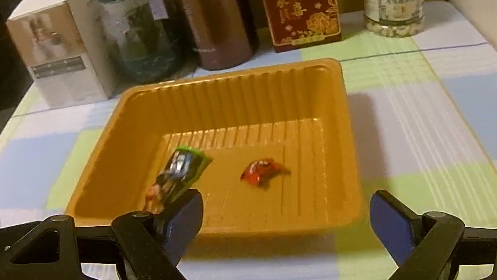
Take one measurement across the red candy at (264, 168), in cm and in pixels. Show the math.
True size ≈ 3.7 cm
Opposite edges: (245, 181), (276, 161)
Size in the image = √((276 − 245)² + (181 − 161)²) = 37 px
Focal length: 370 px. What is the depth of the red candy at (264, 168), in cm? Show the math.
Distance = focal length × true size ÷ size in the image = 370 × 3.7 ÷ 37 = 37.0 cm
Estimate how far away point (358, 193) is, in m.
0.266
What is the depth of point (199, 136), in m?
0.439
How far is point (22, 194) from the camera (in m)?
0.396
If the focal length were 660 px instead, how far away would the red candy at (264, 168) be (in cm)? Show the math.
Distance = focal length × true size ÷ size in the image = 660 × 3.7 ÷ 37 = 66.0 cm
